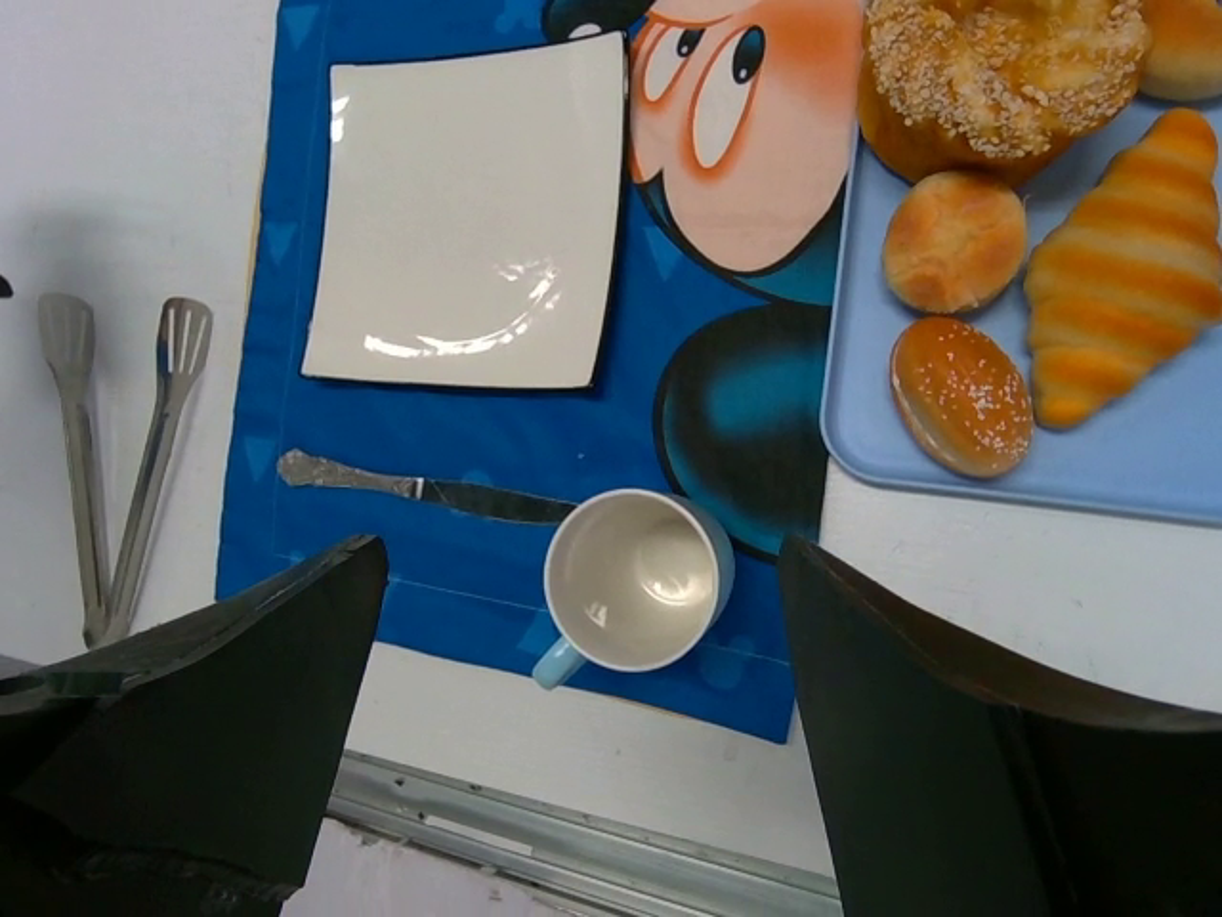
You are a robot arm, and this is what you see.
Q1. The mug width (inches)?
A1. 3

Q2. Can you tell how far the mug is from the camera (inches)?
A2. 17

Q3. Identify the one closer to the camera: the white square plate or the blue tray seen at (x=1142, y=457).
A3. blue tray

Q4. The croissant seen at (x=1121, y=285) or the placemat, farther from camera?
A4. placemat

